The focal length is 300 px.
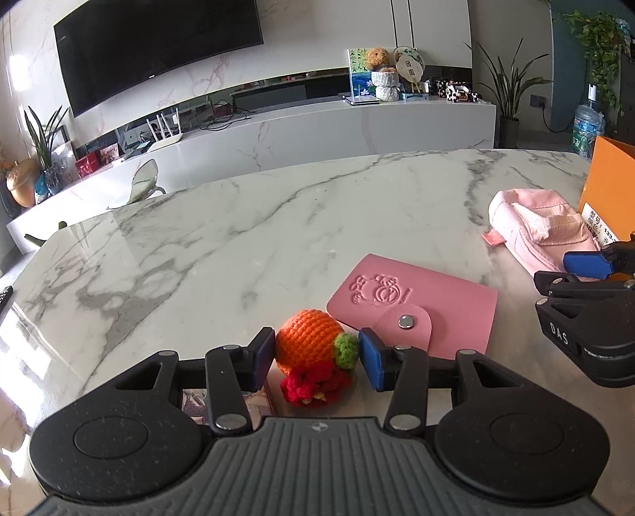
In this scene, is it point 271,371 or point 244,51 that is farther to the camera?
point 244,51

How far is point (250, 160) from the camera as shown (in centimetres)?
136.8

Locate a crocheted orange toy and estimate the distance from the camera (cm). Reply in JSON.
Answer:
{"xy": [310, 343], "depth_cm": 13.7}

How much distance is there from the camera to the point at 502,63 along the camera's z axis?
1254 mm

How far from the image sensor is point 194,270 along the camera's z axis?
0.883 feet

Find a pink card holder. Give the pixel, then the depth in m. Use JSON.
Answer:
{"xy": [412, 301], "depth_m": 0.177}

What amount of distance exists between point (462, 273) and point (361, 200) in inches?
5.87

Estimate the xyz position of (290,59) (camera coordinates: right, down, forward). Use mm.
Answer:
(-150, -1069, 1271)

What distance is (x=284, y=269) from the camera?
0.252m

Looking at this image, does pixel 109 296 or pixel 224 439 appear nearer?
pixel 224 439

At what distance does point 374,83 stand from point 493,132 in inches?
28.24

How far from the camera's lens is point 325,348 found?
137 millimetres

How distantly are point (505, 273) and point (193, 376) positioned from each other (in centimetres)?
23.2

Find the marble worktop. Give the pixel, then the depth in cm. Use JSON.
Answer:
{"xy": [237, 237], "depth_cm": 30.2}

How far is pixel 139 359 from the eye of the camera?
0.630ft

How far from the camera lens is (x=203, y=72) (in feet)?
4.094

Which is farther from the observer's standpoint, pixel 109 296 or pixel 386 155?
pixel 386 155

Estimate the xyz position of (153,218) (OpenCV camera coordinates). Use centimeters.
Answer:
(-24.0, -6.8, 37.9)

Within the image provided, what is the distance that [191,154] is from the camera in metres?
1.305

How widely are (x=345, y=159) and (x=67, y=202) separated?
5.988 feet
